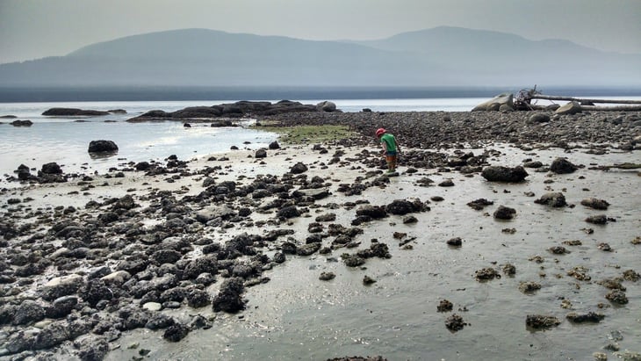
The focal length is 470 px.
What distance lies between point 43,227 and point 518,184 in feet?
53.4

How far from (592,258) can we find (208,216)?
10.1 m

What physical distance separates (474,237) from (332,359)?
6511mm

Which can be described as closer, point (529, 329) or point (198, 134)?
point (529, 329)

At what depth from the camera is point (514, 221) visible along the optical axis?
514 inches

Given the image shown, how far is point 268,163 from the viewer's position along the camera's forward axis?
25.9 metres

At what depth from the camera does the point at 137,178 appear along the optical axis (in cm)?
2267

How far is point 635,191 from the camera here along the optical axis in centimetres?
1589

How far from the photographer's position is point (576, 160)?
22031 millimetres

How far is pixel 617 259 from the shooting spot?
10.0 meters

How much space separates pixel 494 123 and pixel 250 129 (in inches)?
1081

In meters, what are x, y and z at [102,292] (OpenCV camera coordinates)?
(-4.14, 2.13, 8.91)

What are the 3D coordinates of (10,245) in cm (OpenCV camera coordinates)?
(-818, 172, 1241)

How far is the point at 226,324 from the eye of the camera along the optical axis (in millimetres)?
8008

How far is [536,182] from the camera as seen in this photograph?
701 inches

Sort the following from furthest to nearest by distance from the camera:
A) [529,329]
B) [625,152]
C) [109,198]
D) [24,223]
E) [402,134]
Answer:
[402,134], [625,152], [109,198], [24,223], [529,329]

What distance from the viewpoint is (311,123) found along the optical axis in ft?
190

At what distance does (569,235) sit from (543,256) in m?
1.82

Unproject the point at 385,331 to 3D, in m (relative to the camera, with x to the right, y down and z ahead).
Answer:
(1.05, 2.43, 7.54)

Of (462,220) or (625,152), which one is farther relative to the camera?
(625,152)

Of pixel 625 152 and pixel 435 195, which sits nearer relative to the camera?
pixel 435 195

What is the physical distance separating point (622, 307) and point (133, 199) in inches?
610

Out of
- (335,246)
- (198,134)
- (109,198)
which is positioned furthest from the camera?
(198,134)
